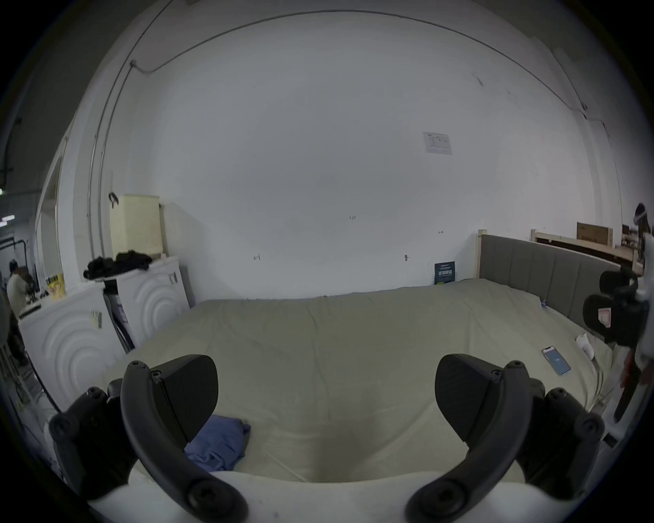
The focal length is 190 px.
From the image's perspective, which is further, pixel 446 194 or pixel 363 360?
pixel 446 194

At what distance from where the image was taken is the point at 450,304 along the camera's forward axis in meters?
0.845

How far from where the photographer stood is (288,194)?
1.161m

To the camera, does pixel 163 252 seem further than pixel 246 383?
Yes

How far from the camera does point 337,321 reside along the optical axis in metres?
0.856

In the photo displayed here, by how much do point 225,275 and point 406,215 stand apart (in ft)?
4.324

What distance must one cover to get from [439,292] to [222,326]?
3.948ft

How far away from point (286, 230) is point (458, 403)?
122.1 cm

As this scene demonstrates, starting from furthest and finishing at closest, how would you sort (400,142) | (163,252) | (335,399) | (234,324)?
(163,252)
(400,142)
(234,324)
(335,399)

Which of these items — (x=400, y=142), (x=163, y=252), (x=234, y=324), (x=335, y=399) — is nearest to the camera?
(x=335, y=399)

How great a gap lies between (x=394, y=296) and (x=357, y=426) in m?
0.822

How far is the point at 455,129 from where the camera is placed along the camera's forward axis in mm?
1011

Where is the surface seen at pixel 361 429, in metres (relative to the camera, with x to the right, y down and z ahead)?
(0.078, 0.379, 0.327)

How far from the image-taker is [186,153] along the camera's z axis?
1.092m

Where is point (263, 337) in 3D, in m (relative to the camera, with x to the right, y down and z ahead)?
(-0.265, 0.314, 0.744)

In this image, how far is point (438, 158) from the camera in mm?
1076

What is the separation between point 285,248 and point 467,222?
1.310 metres

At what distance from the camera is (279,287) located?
4.191ft

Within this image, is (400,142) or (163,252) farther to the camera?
(163,252)

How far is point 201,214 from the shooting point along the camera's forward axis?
119.2 centimetres

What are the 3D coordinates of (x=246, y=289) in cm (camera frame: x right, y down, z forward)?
(-57.5, 19.3, 128.9)

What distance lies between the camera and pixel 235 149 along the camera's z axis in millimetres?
1100

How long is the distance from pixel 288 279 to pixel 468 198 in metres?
1.417
